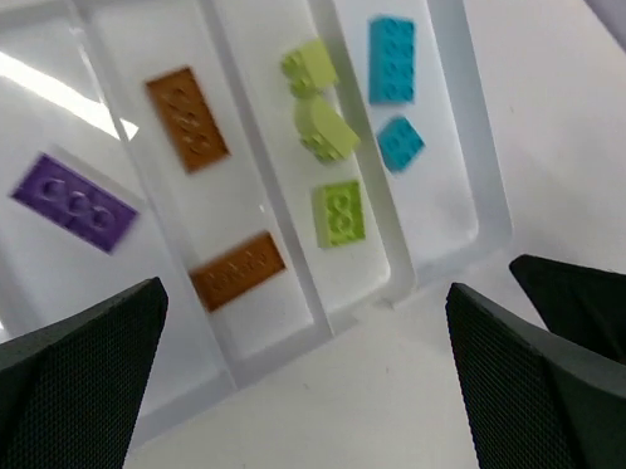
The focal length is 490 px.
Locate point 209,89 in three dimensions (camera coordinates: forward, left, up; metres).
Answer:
(0.339, 0.071, 0.099)

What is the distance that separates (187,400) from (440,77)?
329 mm

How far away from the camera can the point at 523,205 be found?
1.573ft

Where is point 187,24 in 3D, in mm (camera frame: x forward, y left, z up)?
(327, 83, 140)

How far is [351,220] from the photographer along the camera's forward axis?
37.1cm

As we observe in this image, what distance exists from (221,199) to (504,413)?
0.277 meters

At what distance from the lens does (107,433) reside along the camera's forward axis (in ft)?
0.372

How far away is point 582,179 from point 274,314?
361 millimetres

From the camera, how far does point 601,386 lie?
0.073 metres

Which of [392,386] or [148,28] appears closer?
[148,28]

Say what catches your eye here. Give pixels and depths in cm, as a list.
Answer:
- purple oblong brick (73, 204): 29.3 cm

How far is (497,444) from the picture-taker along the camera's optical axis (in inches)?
4.17

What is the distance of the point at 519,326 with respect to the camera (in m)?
0.107

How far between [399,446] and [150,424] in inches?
8.91

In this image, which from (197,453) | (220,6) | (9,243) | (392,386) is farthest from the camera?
(392,386)

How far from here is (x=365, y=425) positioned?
0.431 meters

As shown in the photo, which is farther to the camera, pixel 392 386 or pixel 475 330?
pixel 392 386

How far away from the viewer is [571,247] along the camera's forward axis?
0.515 meters
